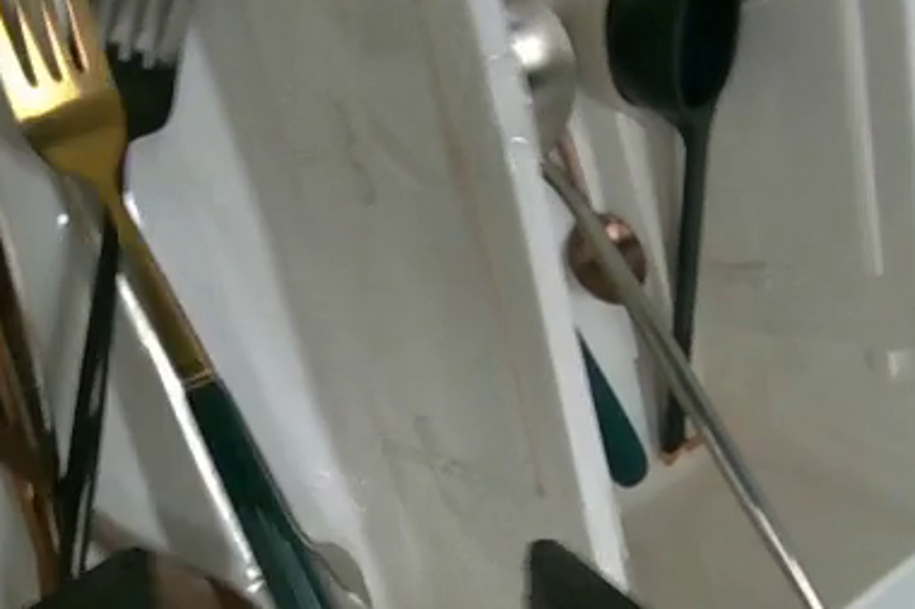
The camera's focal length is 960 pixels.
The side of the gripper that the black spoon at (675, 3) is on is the right.
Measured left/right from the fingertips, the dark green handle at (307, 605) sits 13 mm left.
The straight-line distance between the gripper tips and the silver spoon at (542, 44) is 188 mm.
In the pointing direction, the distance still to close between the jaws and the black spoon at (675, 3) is 169 mm.
